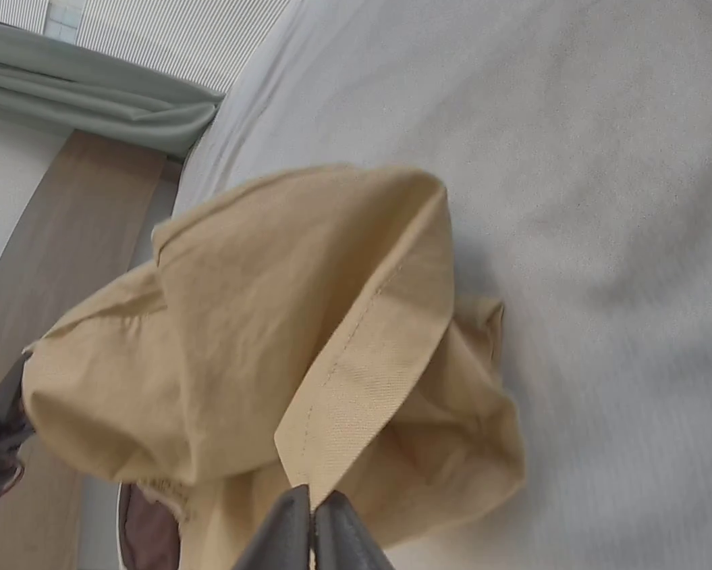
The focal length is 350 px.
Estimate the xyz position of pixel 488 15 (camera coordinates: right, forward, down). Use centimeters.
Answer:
(8.9, 18.9, -17.2)

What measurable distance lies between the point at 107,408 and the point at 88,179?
1.189m

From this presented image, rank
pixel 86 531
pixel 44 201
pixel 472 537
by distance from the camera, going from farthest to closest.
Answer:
pixel 44 201 → pixel 86 531 → pixel 472 537

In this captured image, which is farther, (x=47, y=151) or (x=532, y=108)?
(x=47, y=151)

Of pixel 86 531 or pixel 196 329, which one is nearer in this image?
pixel 196 329

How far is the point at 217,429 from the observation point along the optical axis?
0.479 feet

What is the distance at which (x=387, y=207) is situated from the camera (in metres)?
0.127

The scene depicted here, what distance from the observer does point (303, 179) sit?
139 millimetres

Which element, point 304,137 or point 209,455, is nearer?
point 209,455

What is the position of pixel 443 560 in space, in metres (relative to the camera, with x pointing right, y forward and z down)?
(0.039, 0.119, 0.111)

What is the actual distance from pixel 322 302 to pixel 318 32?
0.510 metres

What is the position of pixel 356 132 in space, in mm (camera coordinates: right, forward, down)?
(2, 273, -124)

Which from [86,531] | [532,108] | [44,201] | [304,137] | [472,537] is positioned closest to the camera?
[472,537]

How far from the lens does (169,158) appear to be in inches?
48.65

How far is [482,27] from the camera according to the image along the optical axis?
190 millimetres

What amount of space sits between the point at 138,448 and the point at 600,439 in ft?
0.847

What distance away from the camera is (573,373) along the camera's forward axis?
0.365 feet

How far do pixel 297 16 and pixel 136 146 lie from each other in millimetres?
887

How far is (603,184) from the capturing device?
0.118 m

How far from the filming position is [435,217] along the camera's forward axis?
4.82 inches

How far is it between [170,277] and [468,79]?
0.196 m

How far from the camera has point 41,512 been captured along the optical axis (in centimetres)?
51.0

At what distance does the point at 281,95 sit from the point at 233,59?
2.818 feet
